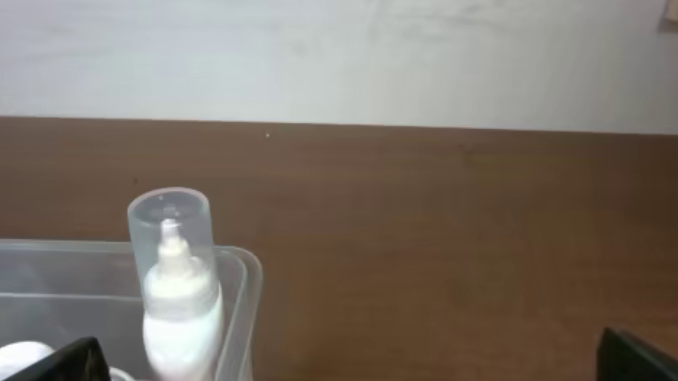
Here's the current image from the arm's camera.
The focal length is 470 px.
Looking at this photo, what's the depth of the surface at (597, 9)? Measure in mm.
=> roughly 545 mm
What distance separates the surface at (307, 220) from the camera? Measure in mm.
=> roughly 434 mm
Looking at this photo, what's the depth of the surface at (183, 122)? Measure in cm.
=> roughly 62.9 cm
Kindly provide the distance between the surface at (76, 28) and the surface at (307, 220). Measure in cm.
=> roughly 40.8 cm
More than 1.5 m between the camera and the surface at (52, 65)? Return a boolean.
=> false
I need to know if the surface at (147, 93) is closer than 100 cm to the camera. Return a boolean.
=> true
